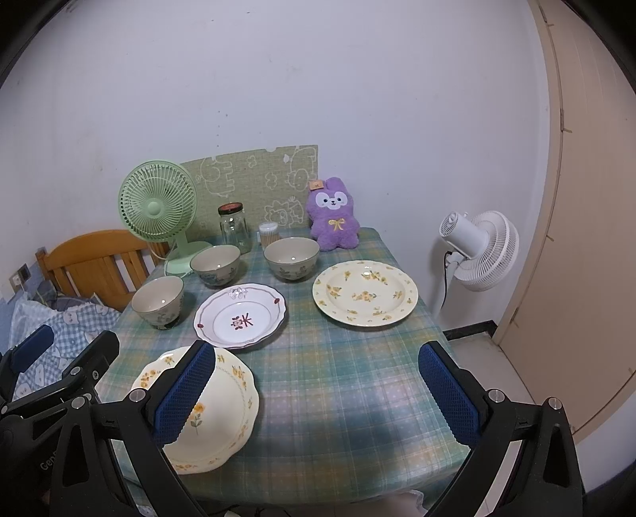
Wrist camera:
Based on this photo, what's the distance between point x=447, y=330 and point x=253, y=199 in centimeters? Leave out the unit. Answer: 115
What's the distance from my viewpoint to point x=210, y=201 in centimeters? Leave out the unit. Answer: 72
I'd like the distance from the camera to point x=289, y=196. Use centimeters. Leave out the unit. Answer: 74
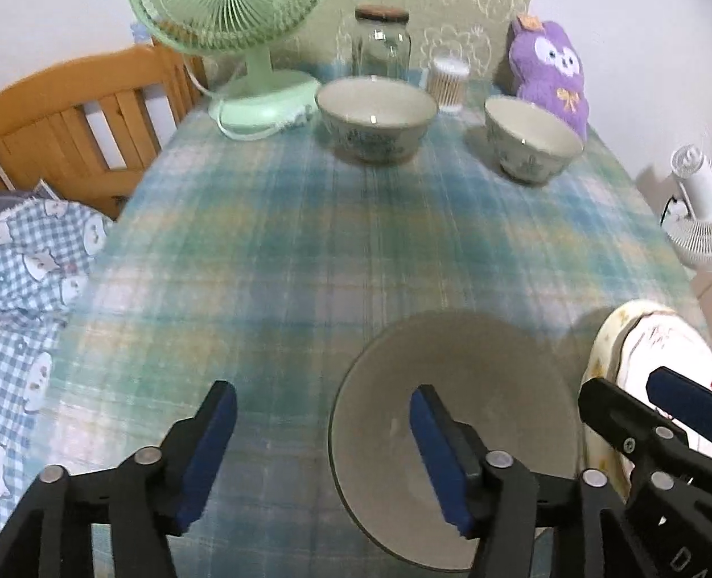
Based on this photo, what's the distance between point x=407, y=343 and point x=529, y=357 in centimeters? Leave out the unit. Answer: 7
What's the distance from my viewpoint to point x=336, y=306 in centimeters? Leave out the unit. Answer: 26
I'd like the distance from the camera to point x=407, y=343. Use centimeters. Leave out the unit. Answer: 17
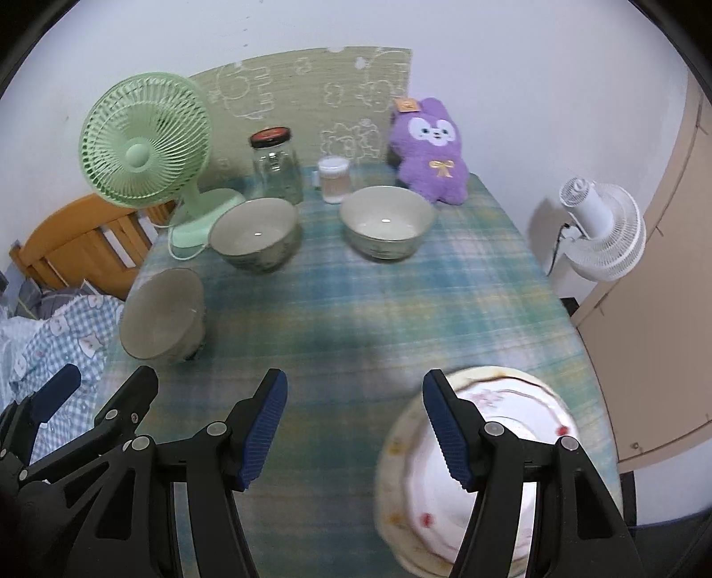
Based on this photo, what's the distance between point x=357, y=403 and point x=303, y=425 in centimeters? Leave out the unit. Answer: 6
What's the distance from my viewpoint to point x=234, y=485 in centimeters? Leave out the unit. Answer: 6
I'd like the distance from the camera to point x=200, y=260. Use centimeters. Leave out the unit. Answer: 40
